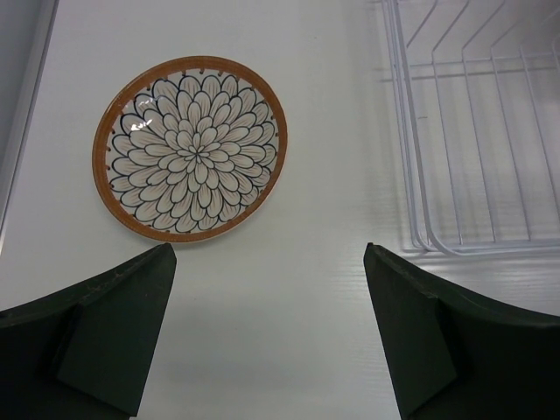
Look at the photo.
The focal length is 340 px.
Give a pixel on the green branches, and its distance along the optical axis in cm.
not in this picture

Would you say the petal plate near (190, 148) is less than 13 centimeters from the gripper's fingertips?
no

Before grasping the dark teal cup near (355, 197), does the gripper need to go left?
not in frame

